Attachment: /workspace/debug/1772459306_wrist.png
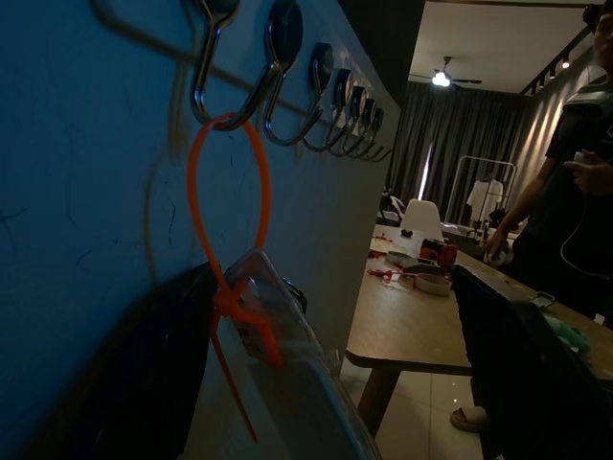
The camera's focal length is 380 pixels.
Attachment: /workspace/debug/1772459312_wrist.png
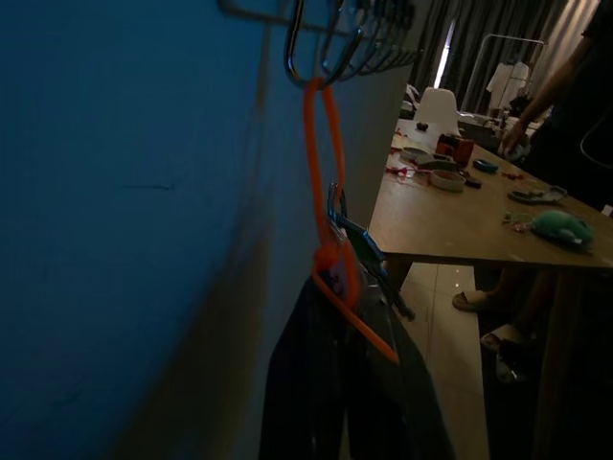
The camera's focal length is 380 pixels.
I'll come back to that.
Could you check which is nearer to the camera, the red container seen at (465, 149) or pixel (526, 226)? pixel (526, 226)
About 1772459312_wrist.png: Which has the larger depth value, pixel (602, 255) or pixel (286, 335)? pixel (602, 255)
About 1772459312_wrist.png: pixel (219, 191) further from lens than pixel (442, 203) nope
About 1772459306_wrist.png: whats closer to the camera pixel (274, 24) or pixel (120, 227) pixel (120, 227)
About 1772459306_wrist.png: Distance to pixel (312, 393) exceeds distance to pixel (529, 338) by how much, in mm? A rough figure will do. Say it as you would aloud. twenty millimetres
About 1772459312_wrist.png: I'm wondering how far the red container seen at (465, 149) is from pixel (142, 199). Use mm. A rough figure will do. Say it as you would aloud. one thousand eighty-eight millimetres
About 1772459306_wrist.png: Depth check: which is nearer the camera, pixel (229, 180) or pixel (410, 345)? pixel (229, 180)
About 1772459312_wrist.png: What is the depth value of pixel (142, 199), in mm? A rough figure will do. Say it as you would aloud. seventy millimetres
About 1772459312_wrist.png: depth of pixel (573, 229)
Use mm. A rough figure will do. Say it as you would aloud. seven hundred eighty-five millimetres
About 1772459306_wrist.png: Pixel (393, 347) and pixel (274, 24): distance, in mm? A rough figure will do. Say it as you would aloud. five hundred eighty-one millimetres
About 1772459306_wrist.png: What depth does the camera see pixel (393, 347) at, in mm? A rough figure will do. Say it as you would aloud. six hundred sixteen millimetres
